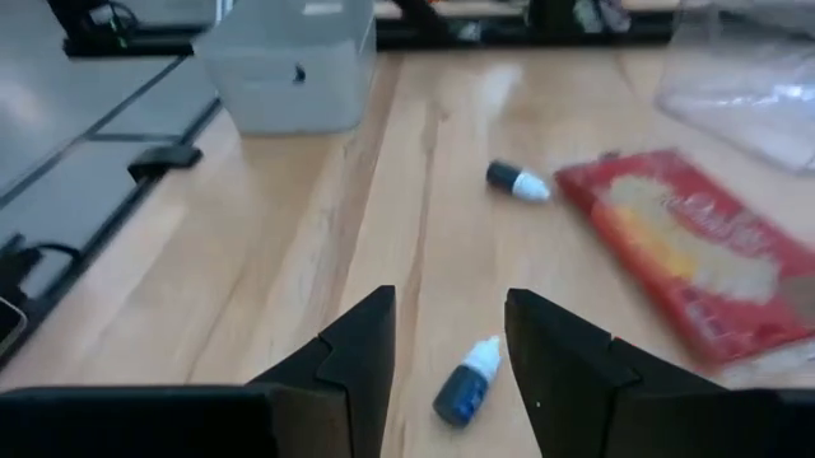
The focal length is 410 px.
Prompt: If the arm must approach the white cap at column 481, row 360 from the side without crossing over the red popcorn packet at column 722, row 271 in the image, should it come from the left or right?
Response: left

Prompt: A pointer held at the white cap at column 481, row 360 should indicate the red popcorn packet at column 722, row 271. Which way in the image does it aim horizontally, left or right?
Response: right

